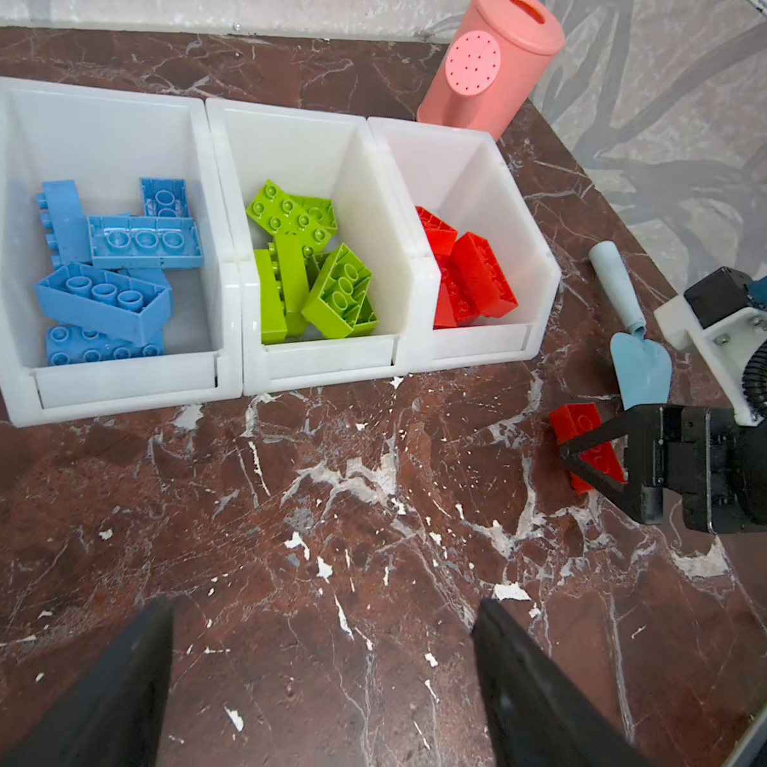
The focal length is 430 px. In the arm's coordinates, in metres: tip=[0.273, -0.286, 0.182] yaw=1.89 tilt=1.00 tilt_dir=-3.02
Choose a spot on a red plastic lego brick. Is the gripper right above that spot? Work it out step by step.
Red plastic lego brick: at (574, 419)
Where the gripper would land: (228, 633)
Offset right in the image ≈ 0.255 m
Offset up in the image ≈ 0.138 m
Image right, in the arm's axes = (cos(yaw), sin(yaw)) = (cos(1.89), sin(1.89)) = (-0.314, 0.949)
Image up, in the arm's axes = (-sin(yaw), cos(yaw)) = (-0.949, -0.314)
Move = offset right × image right + offset up × image up = 0.255 × (-0.314, 0.949) + 0.138 × (-0.949, -0.314) = (-0.211, 0.199) m
New position = tip + move = (0.273, -0.286) + (-0.211, 0.199) = (0.062, -0.087) m
Length of the move = √((-0.211)² + 0.199²) = 0.290 m
Lined up (within 0.02 m)? 0.290 ≥ 0.02, so no
